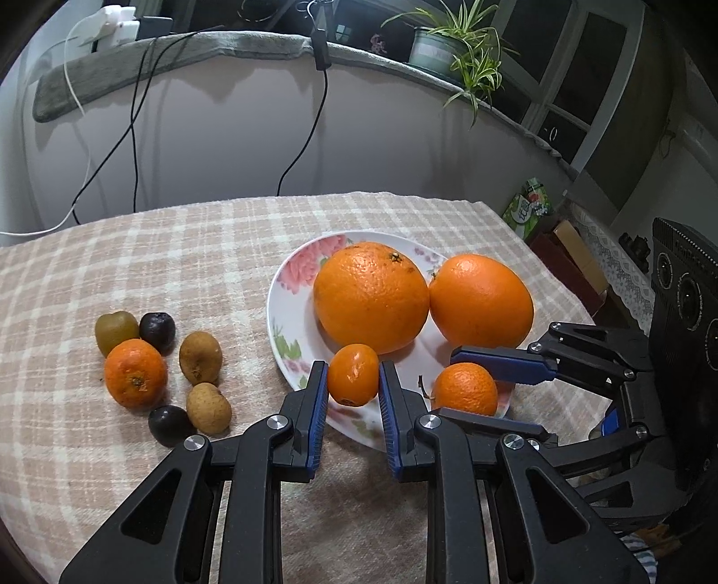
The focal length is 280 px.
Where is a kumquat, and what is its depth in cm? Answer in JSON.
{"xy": [352, 375], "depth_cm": 10.9}
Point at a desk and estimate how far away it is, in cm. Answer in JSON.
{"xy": [180, 252], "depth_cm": 19.7}
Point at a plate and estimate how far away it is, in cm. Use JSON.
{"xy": [287, 315], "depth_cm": 15.7}
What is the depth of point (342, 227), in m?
0.282
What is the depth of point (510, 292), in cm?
14.8
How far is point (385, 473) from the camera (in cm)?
13.3
